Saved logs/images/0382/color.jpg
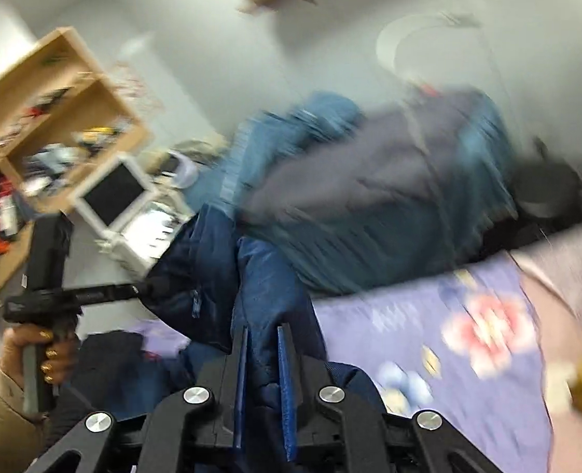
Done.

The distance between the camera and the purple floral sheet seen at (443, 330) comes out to 47.7 centimetres.
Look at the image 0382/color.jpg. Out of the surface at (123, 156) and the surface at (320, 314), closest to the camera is the surface at (320, 314).
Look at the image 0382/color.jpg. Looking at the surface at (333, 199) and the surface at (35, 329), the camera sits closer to the surface at (35, 329).
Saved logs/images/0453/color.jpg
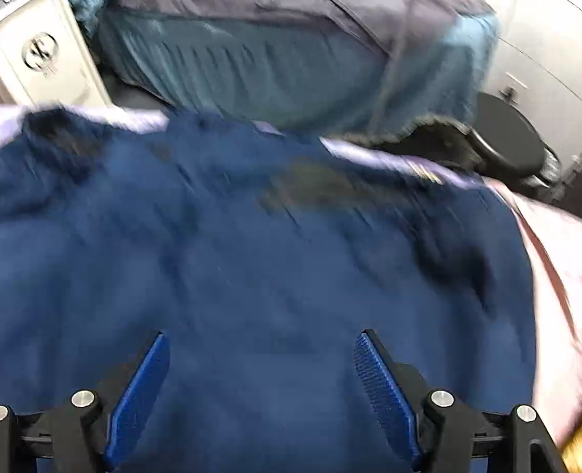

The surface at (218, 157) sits 25.1 centimetres from the camera.
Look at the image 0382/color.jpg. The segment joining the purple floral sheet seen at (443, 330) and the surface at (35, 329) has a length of 57.5 centimetres.
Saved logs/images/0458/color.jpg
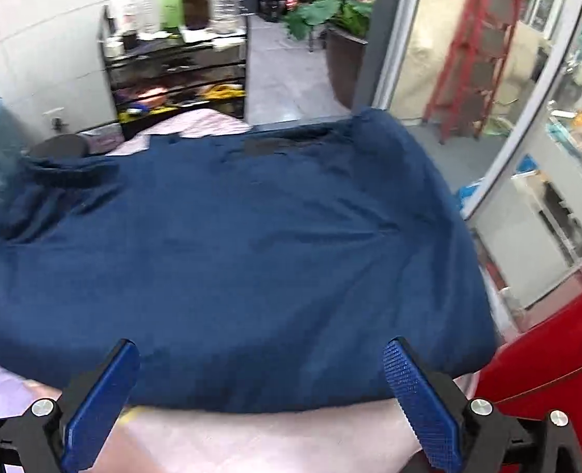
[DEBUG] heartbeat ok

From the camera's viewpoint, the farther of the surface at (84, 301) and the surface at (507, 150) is the surface at (507, 150).
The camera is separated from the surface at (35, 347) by 20.2 centimetres.
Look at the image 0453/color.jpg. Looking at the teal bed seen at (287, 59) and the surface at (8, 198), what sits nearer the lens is the surface at (8, 198).
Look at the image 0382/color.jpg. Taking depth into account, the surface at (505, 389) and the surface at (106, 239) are 151.2 centimetres apart.
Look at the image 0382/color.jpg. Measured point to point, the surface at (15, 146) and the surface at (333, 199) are 150.2 centimetres apart.
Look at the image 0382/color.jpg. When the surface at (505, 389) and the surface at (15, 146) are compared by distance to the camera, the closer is the surface at (505, 389).
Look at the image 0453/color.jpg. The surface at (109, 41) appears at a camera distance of 115.1 centimetres.
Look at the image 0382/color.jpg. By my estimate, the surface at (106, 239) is 129.4 centimetres from the camera.
